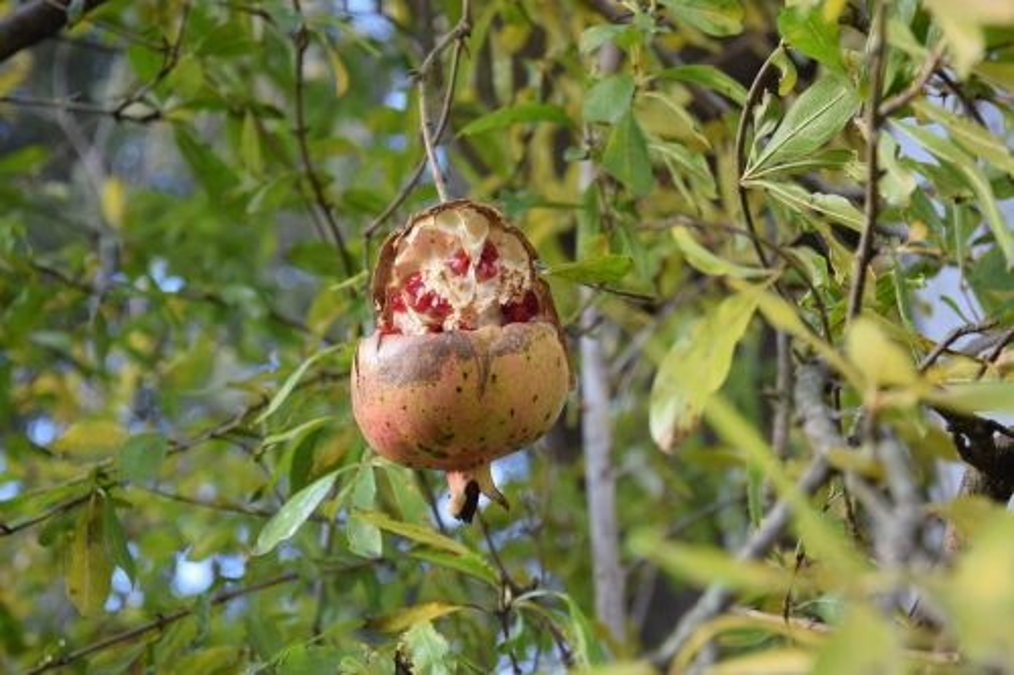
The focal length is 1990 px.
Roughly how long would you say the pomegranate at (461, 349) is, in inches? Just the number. 4.6
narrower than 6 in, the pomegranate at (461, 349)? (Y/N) Y
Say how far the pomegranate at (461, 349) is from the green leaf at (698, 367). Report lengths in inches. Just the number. 4.4
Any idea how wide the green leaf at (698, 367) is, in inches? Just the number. 0.8
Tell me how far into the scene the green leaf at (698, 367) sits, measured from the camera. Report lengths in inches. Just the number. 24.9
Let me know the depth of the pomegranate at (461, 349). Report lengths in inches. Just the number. 28.1
